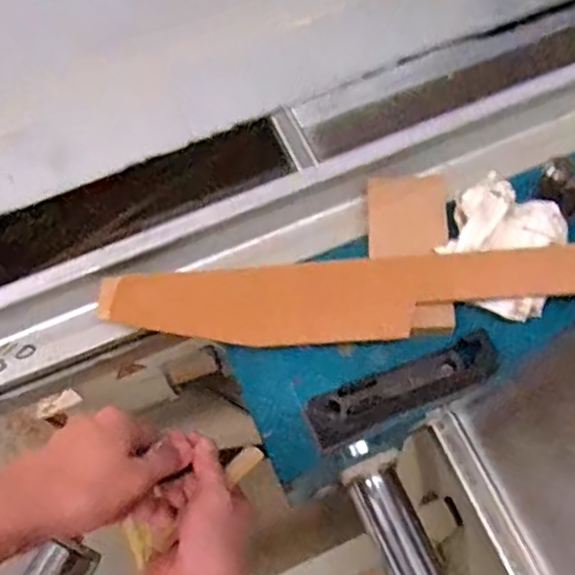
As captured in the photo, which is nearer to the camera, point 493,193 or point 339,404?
point 339,404

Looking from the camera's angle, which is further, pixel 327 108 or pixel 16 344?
pixel 327 108

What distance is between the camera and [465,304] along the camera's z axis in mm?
482

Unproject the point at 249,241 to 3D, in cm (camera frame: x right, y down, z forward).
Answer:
(-3.0, -3.5, 53.7)

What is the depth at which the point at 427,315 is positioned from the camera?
1.543ft

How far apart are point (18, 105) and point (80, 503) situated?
1.957 feet

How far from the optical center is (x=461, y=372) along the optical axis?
45.5 centimetres

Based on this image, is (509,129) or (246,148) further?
(246,148)

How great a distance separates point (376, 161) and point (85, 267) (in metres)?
0.245

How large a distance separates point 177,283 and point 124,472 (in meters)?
0.167

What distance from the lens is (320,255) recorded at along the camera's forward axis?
530 millimetres

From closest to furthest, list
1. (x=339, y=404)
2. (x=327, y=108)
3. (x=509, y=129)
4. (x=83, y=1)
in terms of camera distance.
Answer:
(x=339, y=404) → (x=509, y=129) → (x=327, y=108) → (x=83, y=1)

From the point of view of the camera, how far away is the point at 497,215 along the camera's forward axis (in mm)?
479

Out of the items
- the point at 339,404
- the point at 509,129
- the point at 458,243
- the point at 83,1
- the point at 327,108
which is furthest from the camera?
the point at 83,1

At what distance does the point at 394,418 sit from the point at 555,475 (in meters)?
0.147

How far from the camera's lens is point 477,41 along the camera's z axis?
0.720 m

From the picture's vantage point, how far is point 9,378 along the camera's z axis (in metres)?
0.511

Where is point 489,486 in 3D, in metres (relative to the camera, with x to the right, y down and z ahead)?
(0.157, 0.155, 0.484)

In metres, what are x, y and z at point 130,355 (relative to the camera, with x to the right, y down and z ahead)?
(-0.130, 0.058, 0.540)

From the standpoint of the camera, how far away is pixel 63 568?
0.487 meters

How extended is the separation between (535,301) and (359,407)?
6.01 inches

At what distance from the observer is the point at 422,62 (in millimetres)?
702
